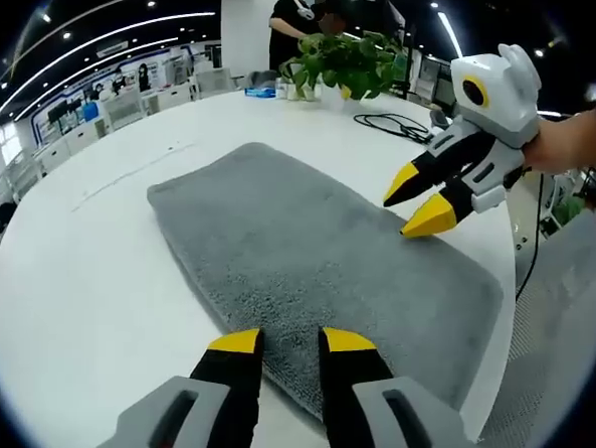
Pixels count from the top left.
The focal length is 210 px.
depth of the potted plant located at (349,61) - 18.5 inches
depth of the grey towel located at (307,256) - 6.2 inches
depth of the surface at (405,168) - 7.6 inches
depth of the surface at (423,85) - 174.5 inches
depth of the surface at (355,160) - 13.2 inches
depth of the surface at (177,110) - 27.0 inches
